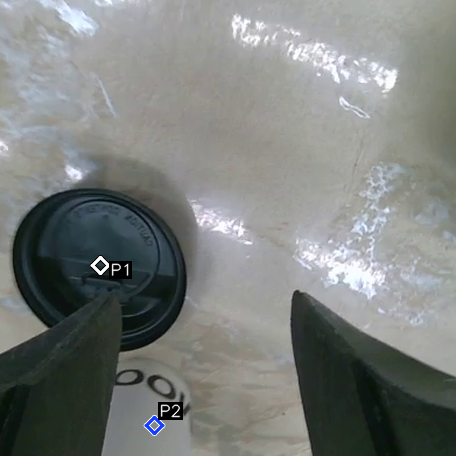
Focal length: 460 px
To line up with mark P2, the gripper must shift left.
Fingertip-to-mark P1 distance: 5 in.
